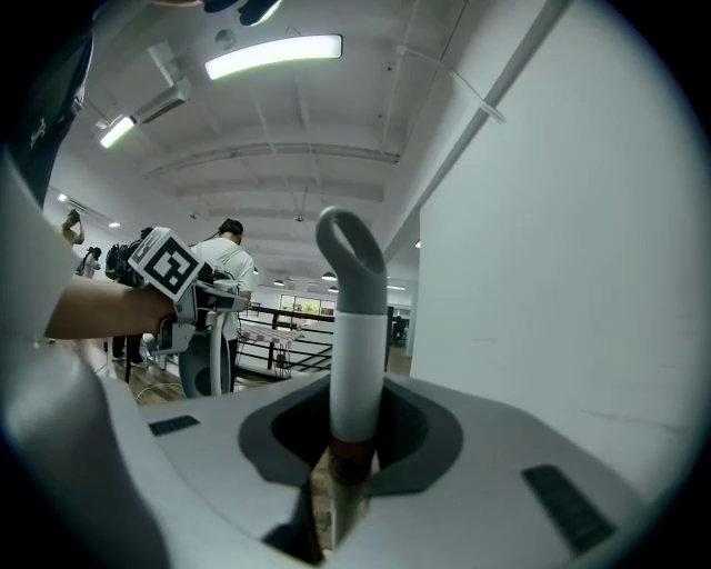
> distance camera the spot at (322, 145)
The spot at (322, 145) appears at a camera distance of 1968 millimeters.
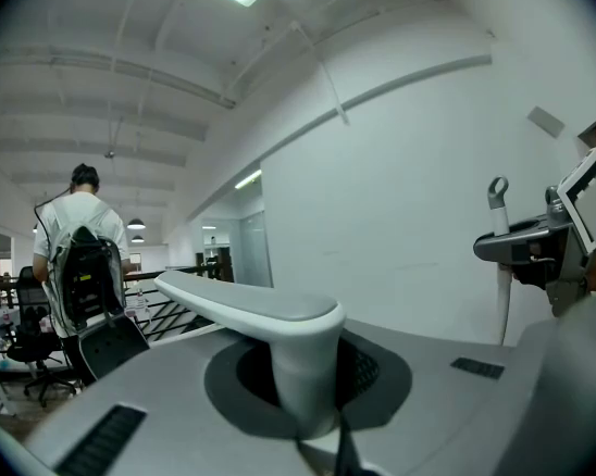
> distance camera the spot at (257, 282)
The spot at (257, 282) appears at a camera distance of 5224 millimeters.
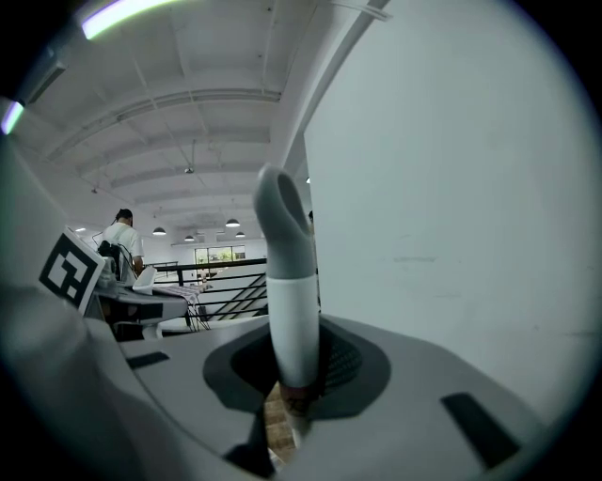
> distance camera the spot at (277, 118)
The spot at (277, 118) appears at a camera distance of 1838 millimeters.
